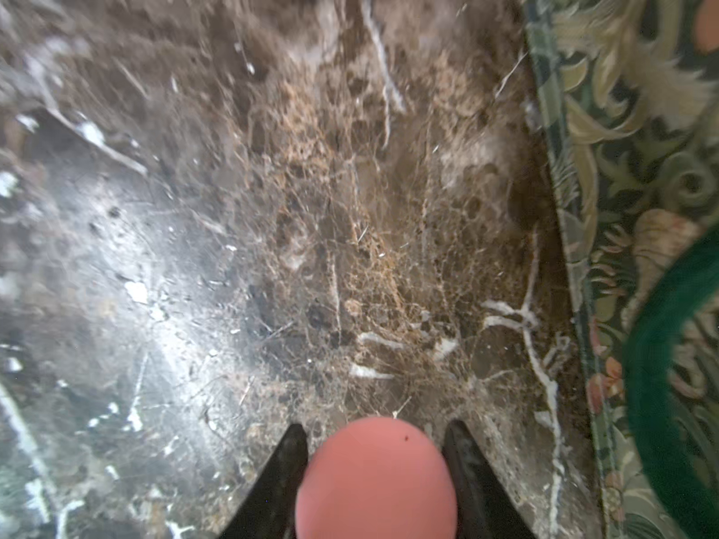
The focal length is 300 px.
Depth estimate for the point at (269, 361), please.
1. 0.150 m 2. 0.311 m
1
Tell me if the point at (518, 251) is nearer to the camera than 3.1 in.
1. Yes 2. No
2
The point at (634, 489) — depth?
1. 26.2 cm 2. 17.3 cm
2
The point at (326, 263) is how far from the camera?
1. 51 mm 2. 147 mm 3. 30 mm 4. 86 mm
2
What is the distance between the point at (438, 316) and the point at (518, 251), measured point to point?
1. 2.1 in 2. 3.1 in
1
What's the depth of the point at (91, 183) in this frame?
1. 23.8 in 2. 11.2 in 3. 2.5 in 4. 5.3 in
4
